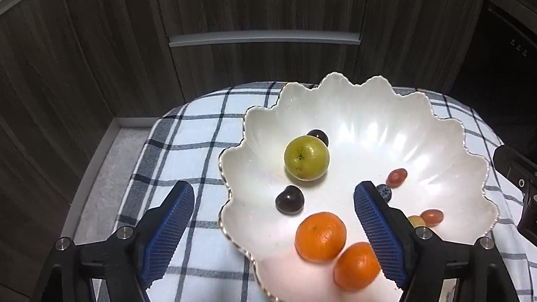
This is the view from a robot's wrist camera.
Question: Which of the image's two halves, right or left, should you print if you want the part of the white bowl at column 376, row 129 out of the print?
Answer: left

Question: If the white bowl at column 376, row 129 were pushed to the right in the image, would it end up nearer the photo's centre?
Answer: no

